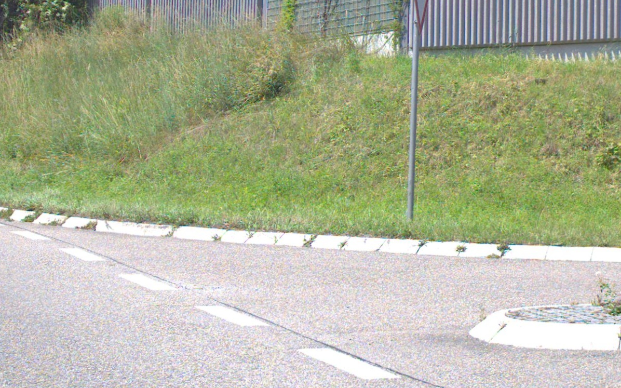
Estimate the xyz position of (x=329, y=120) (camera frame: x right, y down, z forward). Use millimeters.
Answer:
(327, -1218, 29794)

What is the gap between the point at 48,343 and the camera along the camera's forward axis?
1237 centimetres

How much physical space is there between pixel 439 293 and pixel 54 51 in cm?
2621

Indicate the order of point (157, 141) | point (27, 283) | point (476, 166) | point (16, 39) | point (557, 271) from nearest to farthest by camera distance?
point (27, 283), point (557, 271), point (476, 166), point (157, 141), point (16, 39)

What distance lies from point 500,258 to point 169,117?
46.5 feet

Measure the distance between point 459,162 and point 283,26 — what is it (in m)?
7.64

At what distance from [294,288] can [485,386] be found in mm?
5868

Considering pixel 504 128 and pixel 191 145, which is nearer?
pixel 504 128

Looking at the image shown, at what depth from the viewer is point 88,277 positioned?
56.1ft

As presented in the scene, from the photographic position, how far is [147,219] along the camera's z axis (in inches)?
946

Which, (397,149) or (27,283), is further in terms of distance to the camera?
(397,149)

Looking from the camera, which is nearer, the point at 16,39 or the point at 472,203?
the point at 472,203

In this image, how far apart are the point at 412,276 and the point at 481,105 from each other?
39.0ft

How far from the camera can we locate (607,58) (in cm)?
2930

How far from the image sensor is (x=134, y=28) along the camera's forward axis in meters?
39.2

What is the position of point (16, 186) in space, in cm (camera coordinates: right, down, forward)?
(-468, -12, 2842)

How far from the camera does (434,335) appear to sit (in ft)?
41.5

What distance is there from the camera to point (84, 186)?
2842cm

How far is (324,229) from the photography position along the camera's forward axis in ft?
70.3

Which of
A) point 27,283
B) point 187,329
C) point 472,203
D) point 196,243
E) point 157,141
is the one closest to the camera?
point 187,329

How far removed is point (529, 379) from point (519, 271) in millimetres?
6917

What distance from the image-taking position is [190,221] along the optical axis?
76.1ft

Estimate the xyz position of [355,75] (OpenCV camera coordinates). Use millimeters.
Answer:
(794, -2095, 31582)
